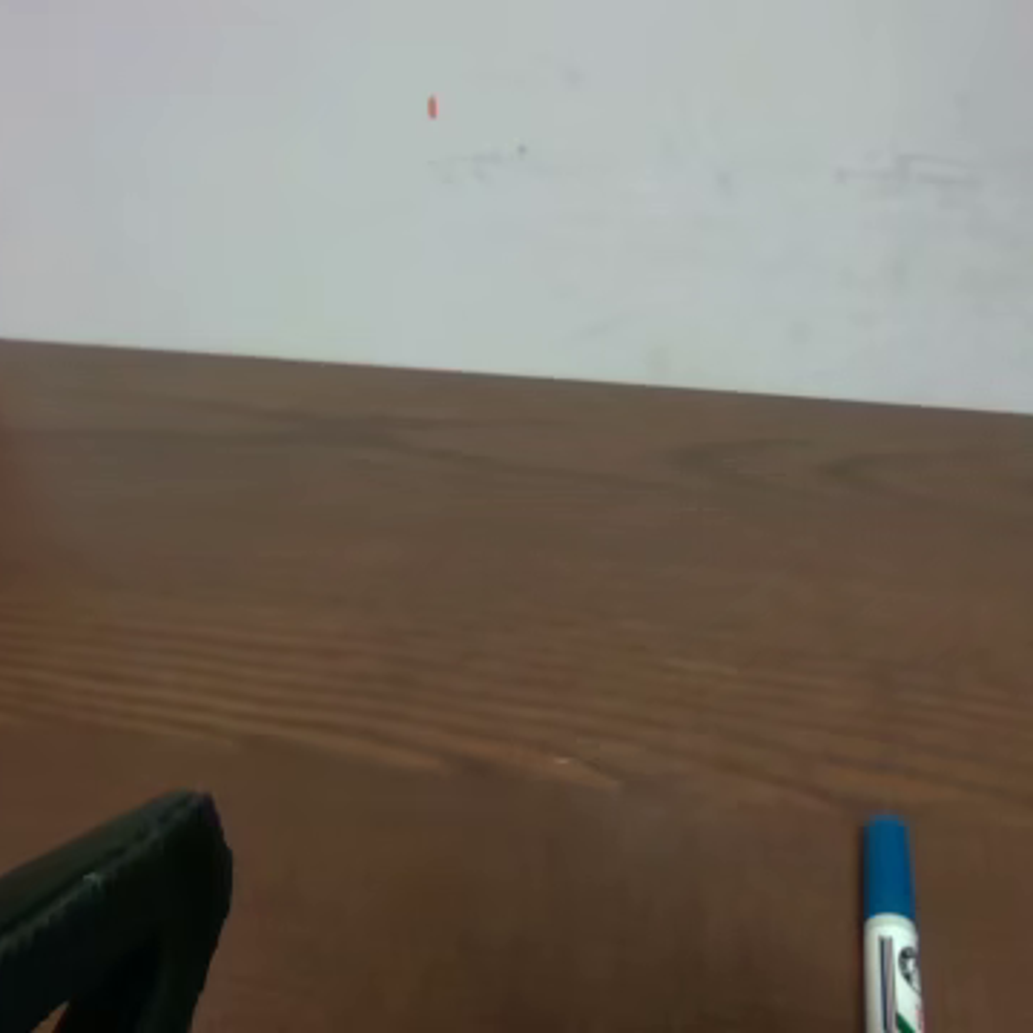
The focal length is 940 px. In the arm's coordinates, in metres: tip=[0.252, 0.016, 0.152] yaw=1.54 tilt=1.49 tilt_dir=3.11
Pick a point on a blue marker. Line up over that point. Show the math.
Blue marker: at (890, 942)
Going straight down, the gripper lands: below the picture
Error right in the picture ~ 0.073 m
Error up in the picture ~ 0.097 m
Picture right, in the arm's axes = (cos(yaw), sin(yaw)) = (cos(1.54), sin(1.54)) = (0.031, 1.000)
Picture up, in the arm's axes = (-sin(yaw), cos(yaw)) = (-1.000, 0.031)
Move = error right * picture right + error up * picture up = 0.073 * (0.031, 1.000) + 0.097 * (-1.000, 0.031) = (-0.095, 0.076) m
Goal = tip + move = (0.252, 0.016) + (-0.095, 0.076) = (0.157, 0.092) m
Distance to move = sqrt((-0.095)**2 + 0.076**2) = 0.122 m
Lined up already (within 0.02 m)? 0.122 >= 0.02, so no
